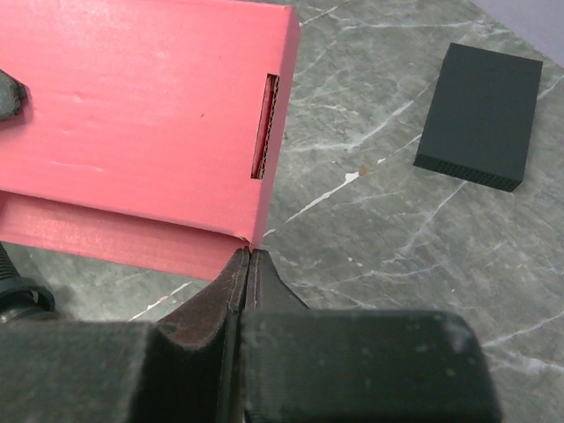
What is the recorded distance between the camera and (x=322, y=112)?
0.451m

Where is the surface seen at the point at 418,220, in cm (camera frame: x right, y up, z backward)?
(13.7, -0.9, -39.1)

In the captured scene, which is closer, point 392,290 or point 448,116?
point 392,290

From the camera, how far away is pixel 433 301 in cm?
35.8

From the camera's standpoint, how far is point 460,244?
1.241 ft

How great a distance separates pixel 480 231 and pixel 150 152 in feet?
1.151

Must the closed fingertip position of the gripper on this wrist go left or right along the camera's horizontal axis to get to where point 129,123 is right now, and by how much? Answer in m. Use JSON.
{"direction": "left", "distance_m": 0.042}

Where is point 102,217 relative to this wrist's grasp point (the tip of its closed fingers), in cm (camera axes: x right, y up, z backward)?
(-6.6, 1.6, -1.2)

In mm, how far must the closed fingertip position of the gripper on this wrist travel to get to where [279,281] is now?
45

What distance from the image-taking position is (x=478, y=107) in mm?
410

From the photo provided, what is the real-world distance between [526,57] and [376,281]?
30.5 cm

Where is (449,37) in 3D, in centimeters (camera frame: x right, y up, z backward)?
(21.1, 21.9, -48.5)

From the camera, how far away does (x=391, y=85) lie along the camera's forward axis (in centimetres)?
46.1

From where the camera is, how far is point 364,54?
1.584ft

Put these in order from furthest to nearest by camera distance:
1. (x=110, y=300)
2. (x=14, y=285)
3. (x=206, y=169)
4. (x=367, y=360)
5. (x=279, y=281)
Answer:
(x=110, y=300), (x=14, y=285), (x=206, y=169), (x=279, y=281), (x=367, y=360)

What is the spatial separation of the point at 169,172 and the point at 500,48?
495mm

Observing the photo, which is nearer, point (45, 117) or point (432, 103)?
point (45, 117)

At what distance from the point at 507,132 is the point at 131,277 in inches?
16.17

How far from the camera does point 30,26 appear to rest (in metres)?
0.132

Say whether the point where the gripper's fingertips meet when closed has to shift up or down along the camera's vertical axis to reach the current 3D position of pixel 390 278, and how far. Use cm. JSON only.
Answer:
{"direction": "down", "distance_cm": 4.6}

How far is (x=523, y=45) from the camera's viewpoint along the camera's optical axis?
0.473 m

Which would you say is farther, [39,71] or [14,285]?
[14,285]

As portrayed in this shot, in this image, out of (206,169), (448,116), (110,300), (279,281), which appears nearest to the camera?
(279,281)

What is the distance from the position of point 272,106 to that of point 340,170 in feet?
0.987

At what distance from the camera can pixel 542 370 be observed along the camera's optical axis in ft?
1.085

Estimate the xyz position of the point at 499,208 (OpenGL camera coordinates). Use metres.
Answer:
(0.218, 0.003, -0.390)

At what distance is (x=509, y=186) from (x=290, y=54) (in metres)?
0.341
